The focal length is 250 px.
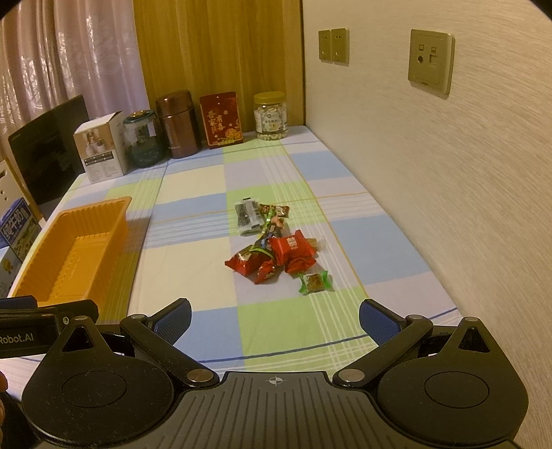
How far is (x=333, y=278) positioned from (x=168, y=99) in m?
0.643

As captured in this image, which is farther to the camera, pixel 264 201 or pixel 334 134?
pixel 334 134

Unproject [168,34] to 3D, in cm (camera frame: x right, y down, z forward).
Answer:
(-31.4, -60.7, 53.8)

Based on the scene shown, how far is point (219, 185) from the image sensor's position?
0.576 metres

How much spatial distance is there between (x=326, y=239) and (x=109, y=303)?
375 millimetres

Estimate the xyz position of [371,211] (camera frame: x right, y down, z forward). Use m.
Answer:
(0.185, -0.054, 0.470)

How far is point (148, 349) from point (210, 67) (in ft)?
2.692

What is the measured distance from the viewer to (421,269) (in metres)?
0.354

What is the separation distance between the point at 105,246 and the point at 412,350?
426mm

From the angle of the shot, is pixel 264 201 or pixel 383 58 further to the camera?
pixel 264 201

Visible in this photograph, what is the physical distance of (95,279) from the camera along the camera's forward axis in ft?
1.015

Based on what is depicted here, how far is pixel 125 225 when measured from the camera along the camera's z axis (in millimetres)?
453

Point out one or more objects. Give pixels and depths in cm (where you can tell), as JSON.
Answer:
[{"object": "dark sachet", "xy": [247, 218], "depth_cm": 44.4}, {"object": "empty orange plastic tray", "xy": [114, 211]}, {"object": "green-edged candy", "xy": [314, 282], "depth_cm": 34.2}, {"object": "wall", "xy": [449, 173], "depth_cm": 28.2}]

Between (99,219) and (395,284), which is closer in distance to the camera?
(395,284)

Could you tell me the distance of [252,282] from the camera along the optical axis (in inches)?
14.43

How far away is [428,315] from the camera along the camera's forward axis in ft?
0.974

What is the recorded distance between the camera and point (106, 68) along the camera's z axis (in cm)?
108.9

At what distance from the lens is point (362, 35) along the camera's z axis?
0.361 metres
